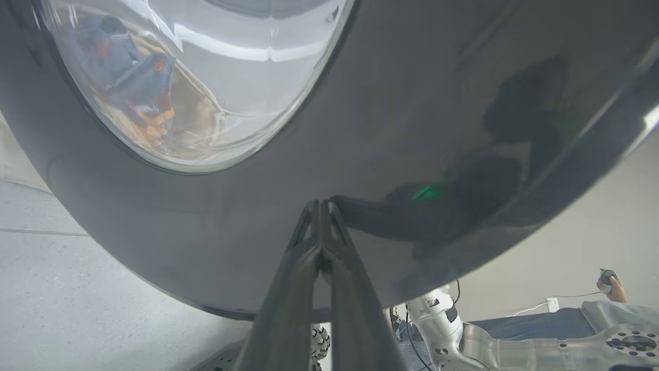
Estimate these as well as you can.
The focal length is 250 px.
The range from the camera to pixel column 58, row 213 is 43 cm.
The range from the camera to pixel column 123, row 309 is 49 cm.
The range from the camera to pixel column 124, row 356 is 47 cm.
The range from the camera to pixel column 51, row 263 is 41 cm.
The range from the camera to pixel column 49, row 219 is 42 cm.
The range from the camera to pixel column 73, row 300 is 42 cm.
